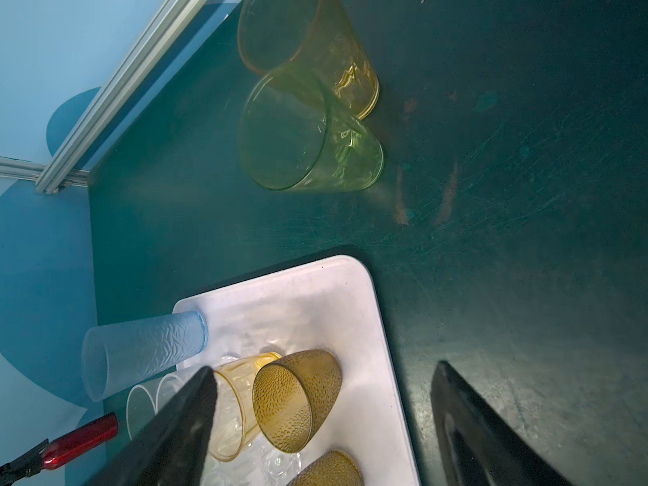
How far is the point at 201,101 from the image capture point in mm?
464

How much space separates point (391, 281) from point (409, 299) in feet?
0.079

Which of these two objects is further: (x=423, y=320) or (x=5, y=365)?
(x=5, y=365)

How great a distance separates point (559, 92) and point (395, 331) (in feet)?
0.788

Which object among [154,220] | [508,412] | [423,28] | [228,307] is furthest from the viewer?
[154,220]

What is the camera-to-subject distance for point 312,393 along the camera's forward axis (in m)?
0.255

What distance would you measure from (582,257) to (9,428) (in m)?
0.975

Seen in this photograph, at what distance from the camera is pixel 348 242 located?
0.317 m

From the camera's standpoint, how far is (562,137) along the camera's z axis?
21.6 centimetres

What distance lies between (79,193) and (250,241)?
662mm

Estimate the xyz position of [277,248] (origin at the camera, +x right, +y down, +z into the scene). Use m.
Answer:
(-0.064, 0.005, 0.374)

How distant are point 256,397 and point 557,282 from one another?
0.285 metres

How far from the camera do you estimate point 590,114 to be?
20.7 cm

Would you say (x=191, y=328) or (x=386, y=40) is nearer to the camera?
(x=386, y=40)

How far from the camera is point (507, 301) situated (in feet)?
0.787

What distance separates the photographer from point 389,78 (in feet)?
0.947

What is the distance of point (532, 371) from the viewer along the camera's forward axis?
23.3cm

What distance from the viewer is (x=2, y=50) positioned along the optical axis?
405mm

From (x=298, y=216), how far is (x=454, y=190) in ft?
0.604

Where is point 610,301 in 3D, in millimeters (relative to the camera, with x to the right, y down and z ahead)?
(208, 39, 207)

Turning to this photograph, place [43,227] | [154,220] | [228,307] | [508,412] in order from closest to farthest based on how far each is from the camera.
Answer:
[508,412]
[228,307]
[154,220]
[43,227]

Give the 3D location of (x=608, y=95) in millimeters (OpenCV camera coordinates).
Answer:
(212, -103, 202)

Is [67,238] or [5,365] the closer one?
[5,365]
